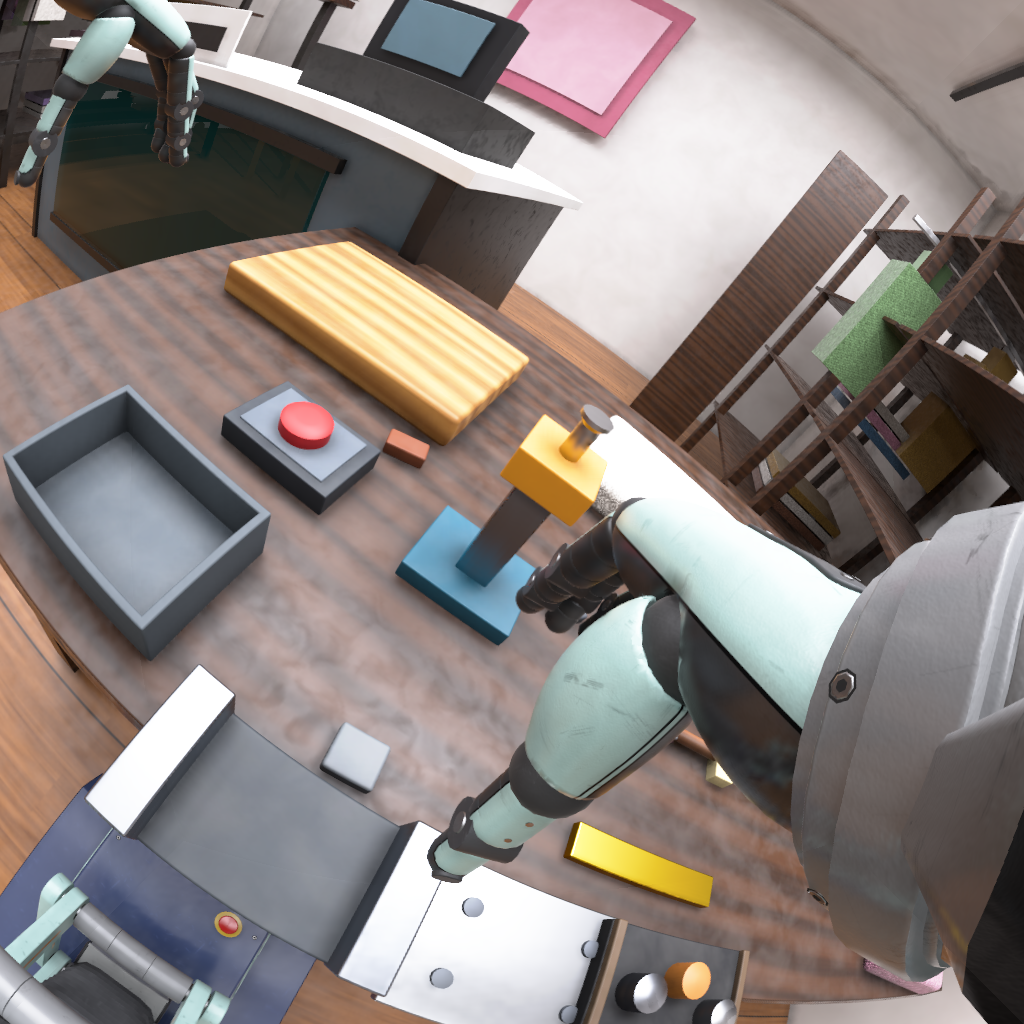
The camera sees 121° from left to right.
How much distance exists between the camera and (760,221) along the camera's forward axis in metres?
2.998

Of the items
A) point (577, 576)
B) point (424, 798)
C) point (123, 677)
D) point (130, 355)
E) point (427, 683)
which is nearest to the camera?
point (577, 576)

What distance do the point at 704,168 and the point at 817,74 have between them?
1.375 meters

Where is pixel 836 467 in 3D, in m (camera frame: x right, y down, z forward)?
(2.265, -0.311, 2.865)

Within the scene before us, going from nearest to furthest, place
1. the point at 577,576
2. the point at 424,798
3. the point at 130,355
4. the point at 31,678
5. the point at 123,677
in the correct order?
the point at 577,576
the point at 123,677
the point at 424,798
the point at 130,355
the point at 31,678

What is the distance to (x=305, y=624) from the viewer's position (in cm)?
36.1

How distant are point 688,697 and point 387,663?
1.136 feet

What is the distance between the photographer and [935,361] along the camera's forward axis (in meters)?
1.252

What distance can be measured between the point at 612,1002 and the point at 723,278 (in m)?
4.188

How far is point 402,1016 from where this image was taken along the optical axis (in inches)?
23.83

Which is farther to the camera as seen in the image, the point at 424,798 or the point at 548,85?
the point at 548,85

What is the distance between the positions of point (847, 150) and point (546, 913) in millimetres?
4561

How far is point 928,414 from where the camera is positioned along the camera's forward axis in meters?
1.701

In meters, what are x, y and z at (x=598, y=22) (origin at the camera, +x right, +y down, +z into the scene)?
(0.662, -3.745, 2.324)

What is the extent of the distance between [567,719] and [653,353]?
4.234 meters

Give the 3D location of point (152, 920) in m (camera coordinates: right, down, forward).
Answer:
(-0.571, 0.649, 0.419)

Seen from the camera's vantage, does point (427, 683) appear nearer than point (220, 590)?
No

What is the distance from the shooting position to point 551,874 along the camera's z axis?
12.47 inches

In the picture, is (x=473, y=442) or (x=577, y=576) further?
(x=473, y=442)

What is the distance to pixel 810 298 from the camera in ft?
10.393

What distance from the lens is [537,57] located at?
262.9 cm

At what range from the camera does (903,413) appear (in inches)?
99.14

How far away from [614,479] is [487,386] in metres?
0.220
